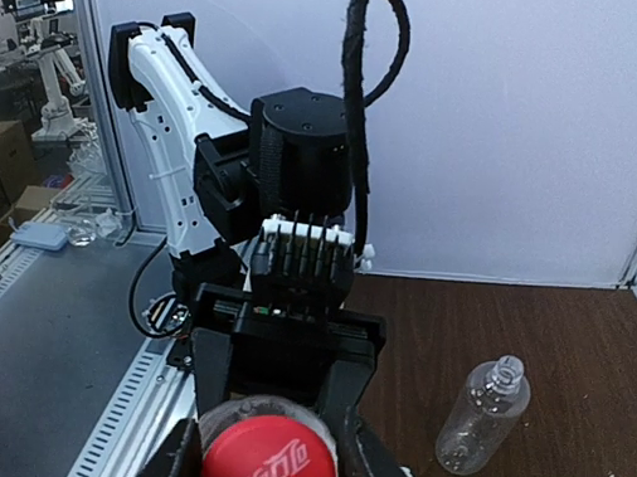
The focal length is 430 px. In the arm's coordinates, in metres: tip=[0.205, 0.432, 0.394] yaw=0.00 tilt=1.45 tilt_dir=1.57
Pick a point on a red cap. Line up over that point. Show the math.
Red cap: pixel (270, 465)
Going straight down, the gripper lands at: (269, 438)
Gap right in the image ≈ 0.000 m
Gap up in the image ≈ -0.013 m
Image right, in the arm's axes = (cos(yaw), sin(yaw)) = (cos(0.00), sin(0.00)) = (1.000, 0.000)
Image up, in the arm's axes = (-sin(yaw), cos(yaw)) = (0.000, 1.000)
Move = gap right * image right + gap up * image up = 0.000 * (1.000, 0.000) + (-0.013) * (0.000, 1.000) = (0.000, -0.013) m
Goal = tip + move = (0.205, 0.432) + (0.000, -0.013) = (0.205, 0.419) m
Distance to move = sqrt(0.000^2 + (-0.013)^2) = 0.013 m
Lined up before the move (within 0.02 m)? 0.013 < 0.02, so yes
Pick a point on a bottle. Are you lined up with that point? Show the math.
Bottle: pixel (496, 394)
Going straight down, the gripper lands at: (269, 438)
Gap right in the image ≈ 0.201 m
Gap up in the image ≈ 0.142 m
Image right, in the arm's axes = (cos(yaw), sin(yaw)) = (cos(0.00), sin(0.00)) = (1.000, 0.000)
Image up, in the arm's axes = (-sin(yaw), cos(yaw)) = (0.000, 1.000)
Move = gap right * image right + gap up * image up = 0.201 * (1.000, 0.000) + 0.142 * (0.000, 1.000) = (0.201, 0.142) m
Goal = tip + move = (0.205, 0.432) + (0.201, 0.142) = (0.406, 0.574) m
Distance to move = sqrt(0.201^2 + 0.142^2) = 0.246 m
Lined up (within 0.02 m)? 0.246 >= 0.02, so no
